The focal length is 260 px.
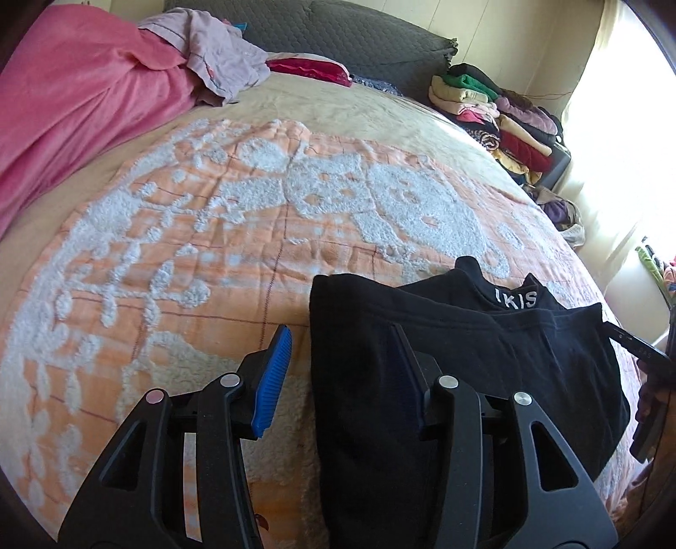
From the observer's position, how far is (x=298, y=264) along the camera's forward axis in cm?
19.2

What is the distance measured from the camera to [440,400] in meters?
0.07

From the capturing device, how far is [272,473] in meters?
0.10

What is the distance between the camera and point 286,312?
16.2 centimetres

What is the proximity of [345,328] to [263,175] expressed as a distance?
8.32 inches

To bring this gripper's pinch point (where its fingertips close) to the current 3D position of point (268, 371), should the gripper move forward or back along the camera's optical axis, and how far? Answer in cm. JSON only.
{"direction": "back", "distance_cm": 4.7}

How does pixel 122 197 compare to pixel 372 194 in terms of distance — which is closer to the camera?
pixel 122 197

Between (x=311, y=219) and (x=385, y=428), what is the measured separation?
18.5 cm

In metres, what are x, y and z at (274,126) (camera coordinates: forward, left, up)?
(0.342, 0.095, 0.215)

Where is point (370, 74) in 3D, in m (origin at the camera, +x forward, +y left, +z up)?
(1.385, -0.224, 1.304)

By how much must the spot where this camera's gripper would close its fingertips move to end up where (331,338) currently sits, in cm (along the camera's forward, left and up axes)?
(0.0, 0.3, -0.1)

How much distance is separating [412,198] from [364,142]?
18.0 cm

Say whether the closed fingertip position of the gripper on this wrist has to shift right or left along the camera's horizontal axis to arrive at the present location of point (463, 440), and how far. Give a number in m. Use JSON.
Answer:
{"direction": "right", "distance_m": 0.031}

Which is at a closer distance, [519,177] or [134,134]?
[134,134]

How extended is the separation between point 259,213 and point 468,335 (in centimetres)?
19.9

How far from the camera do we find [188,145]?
0.28 metres

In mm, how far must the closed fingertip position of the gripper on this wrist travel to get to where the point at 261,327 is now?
50

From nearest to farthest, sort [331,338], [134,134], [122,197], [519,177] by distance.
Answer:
1. [331,338]
2. [122,197]
3. [134,134]
4. [519,177]

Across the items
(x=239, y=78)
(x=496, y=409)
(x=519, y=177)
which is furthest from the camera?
(x=519, y=177)

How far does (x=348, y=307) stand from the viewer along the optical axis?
0.14 meters

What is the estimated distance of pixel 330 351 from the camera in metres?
0.13

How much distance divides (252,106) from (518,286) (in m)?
0.61

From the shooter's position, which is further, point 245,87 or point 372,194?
point 245,87

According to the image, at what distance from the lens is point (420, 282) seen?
19.9 centimetres

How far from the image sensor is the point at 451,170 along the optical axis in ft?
1.68

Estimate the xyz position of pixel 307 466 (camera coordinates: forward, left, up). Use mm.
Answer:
(104, 15, -101)

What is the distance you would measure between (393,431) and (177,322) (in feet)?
0.44
